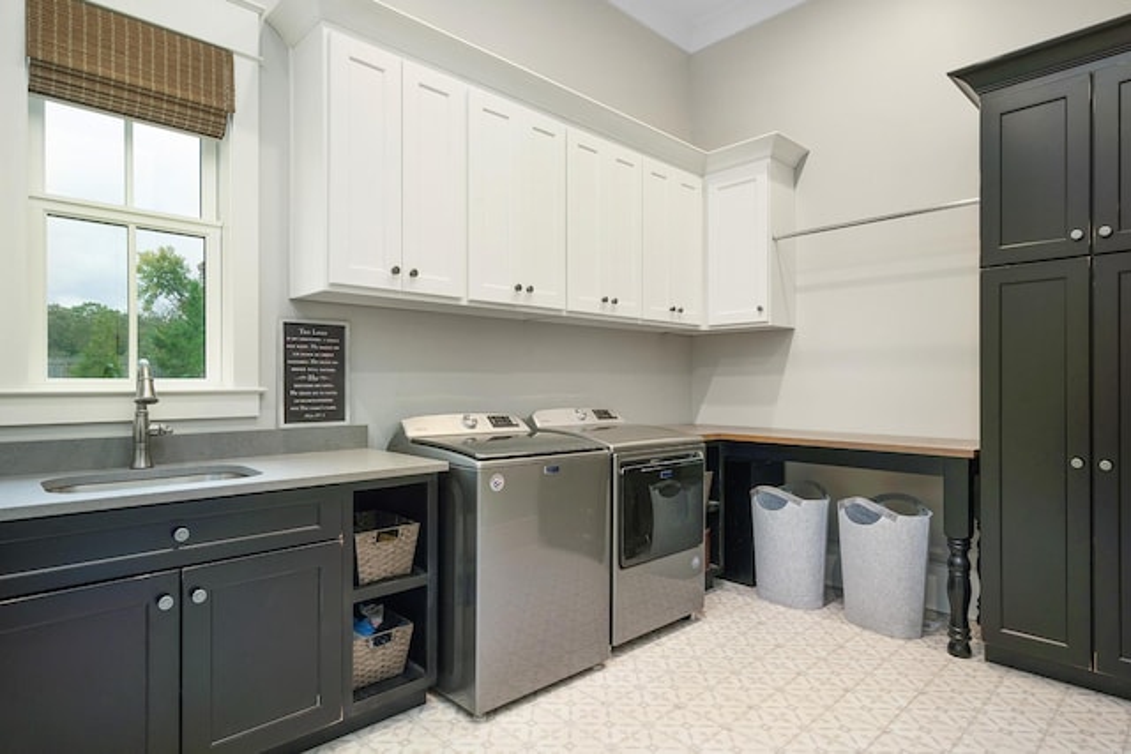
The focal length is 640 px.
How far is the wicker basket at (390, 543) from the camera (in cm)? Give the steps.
Edge pixels: (371, 510), (371, 584)
Real size ≈ 25.6 cm
Size in pixels = 584 - 510 = 74 px
Depth = focal length × real size / size in pixels = 640 × 25.6 / 74 = 221.4 cm
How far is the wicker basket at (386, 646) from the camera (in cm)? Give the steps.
Edge pixels: (412, 622), (355, 690)
Real size ≈ 31.2 cm
Size in pixels = √((412 - 355)² + (690 - 622)²) = 89 px
Depth = focal length × real size / size in pixels = 640 × 31.2 / 89 = 224.4 cm
